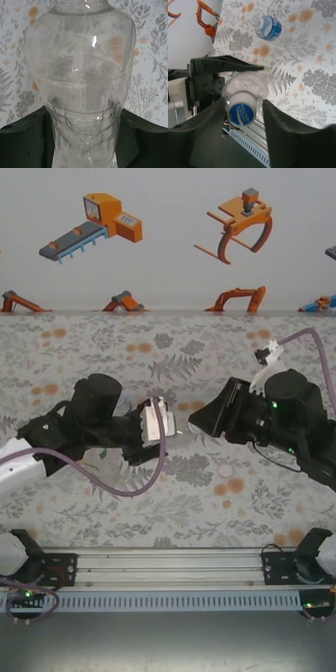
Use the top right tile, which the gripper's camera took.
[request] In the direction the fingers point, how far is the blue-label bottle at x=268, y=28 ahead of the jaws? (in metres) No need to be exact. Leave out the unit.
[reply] 0.27
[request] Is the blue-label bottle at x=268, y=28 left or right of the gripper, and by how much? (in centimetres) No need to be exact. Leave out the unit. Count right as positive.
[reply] 6
